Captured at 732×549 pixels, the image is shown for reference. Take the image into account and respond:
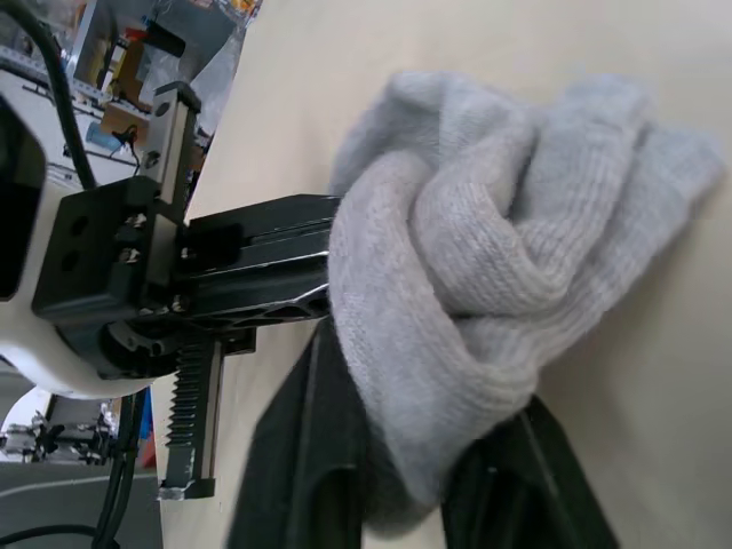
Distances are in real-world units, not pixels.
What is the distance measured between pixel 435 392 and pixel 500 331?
14 millimetres

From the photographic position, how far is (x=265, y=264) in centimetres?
11.2

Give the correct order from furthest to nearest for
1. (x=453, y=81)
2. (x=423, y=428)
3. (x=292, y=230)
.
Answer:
(x=292, y=230) → (x=453, y=81) → (x=423, y=428)

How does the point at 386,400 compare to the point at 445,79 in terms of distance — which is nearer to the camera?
the point at 386,400

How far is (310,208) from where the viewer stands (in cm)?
11.2

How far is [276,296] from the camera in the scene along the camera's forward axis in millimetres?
112

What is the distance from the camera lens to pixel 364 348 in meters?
0.064

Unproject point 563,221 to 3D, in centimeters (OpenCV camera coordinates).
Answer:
(2.9, -0.8, 6.6)

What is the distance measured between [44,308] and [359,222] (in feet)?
0.289

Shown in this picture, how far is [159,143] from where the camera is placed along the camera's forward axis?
0.132 meters

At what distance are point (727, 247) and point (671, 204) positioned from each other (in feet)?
0.034

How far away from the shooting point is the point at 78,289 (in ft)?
0.352

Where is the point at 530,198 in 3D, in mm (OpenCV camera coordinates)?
(27, -12, 73)

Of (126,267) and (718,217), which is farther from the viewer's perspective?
(126,267)

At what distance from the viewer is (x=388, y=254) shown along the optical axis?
0.213 ft

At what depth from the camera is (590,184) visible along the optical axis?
68 mm

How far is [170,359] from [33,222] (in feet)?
0.172

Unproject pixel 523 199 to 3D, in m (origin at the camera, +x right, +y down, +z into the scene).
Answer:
(0.026, -0.012, 0.074)

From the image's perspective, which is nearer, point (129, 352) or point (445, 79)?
point (445, 79)

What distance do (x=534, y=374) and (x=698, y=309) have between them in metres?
0.030

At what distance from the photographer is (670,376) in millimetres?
71

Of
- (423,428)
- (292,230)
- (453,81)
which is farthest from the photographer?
(292,230)
